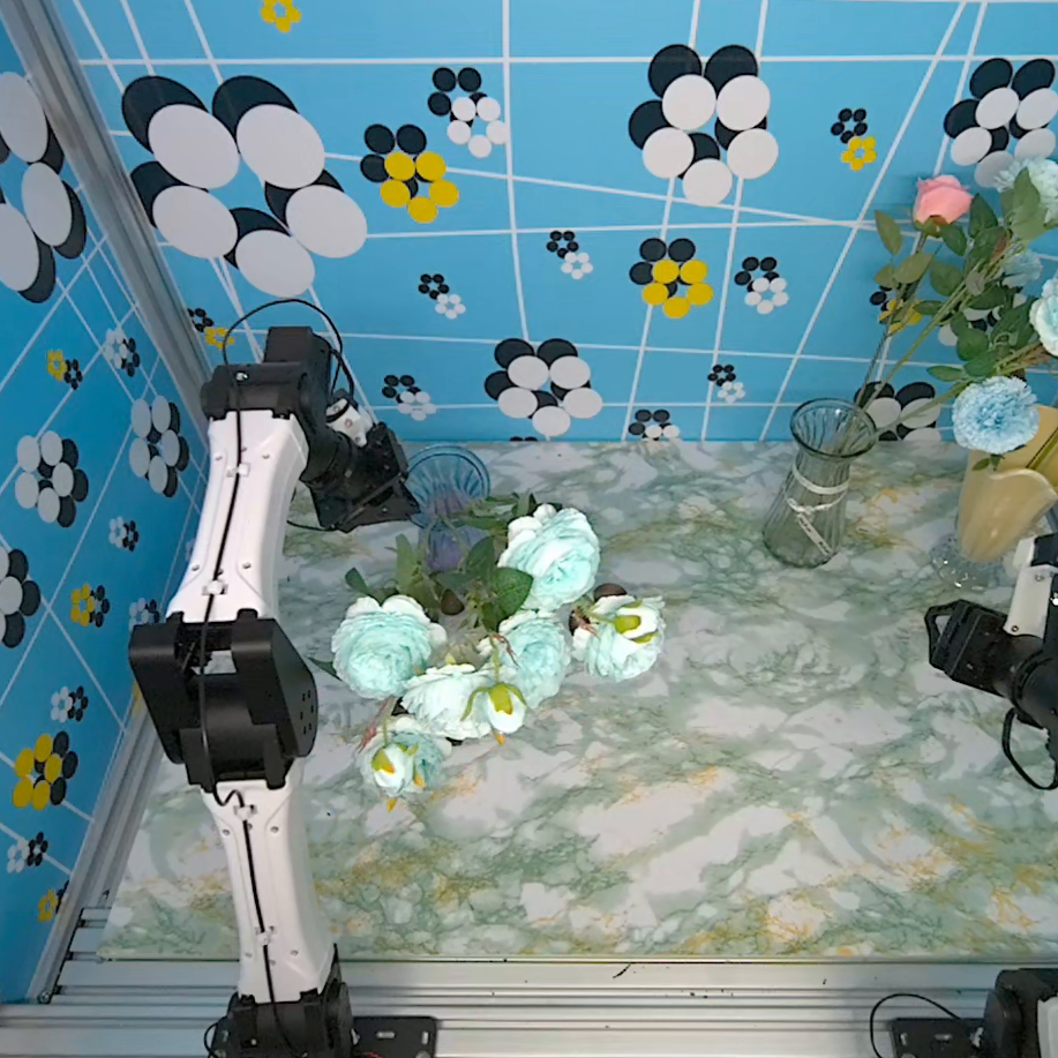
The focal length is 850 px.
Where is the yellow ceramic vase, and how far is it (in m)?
(1004, 496), 0.941 m
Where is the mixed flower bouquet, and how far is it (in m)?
(1043, 304), 0.703 m
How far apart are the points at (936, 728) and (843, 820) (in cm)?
16.0
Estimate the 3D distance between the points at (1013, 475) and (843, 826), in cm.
41.5
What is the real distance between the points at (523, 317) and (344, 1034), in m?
0.806
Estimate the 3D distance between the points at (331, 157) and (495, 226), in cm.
19.3
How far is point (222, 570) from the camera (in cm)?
57.0
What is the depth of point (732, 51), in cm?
84.7
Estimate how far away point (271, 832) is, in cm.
60.5
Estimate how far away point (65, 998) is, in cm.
82.1
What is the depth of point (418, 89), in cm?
88.7
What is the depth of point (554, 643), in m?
0.614
